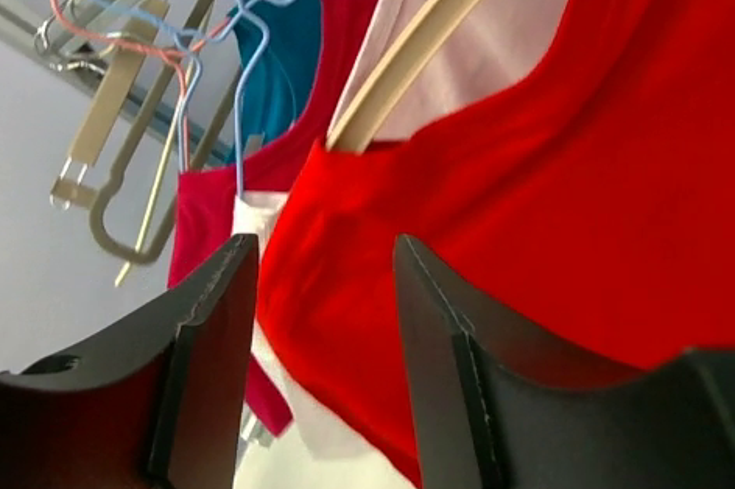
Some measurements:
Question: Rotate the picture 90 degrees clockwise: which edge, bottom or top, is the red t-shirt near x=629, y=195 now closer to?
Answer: bottom

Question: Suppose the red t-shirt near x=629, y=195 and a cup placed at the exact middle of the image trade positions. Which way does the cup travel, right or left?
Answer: right

